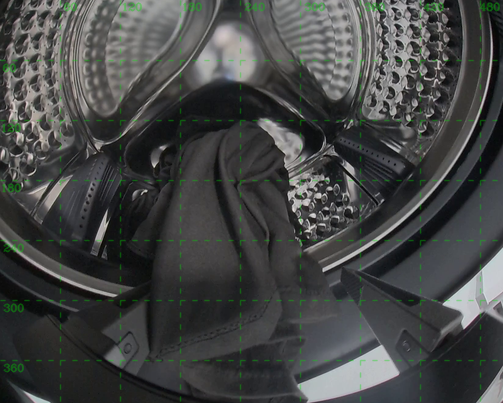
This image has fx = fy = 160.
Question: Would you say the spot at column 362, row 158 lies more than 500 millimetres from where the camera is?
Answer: No.

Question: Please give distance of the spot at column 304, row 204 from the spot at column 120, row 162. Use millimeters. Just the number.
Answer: 344

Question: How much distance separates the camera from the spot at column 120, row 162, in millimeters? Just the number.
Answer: 223

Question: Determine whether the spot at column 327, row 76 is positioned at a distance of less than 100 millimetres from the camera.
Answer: No.

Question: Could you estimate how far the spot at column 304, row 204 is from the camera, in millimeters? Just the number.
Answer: 301

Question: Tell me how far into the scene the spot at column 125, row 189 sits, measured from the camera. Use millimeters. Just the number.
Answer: 227

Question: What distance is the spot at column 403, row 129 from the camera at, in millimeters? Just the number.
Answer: 171

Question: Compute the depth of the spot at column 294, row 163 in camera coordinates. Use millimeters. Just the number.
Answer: 334

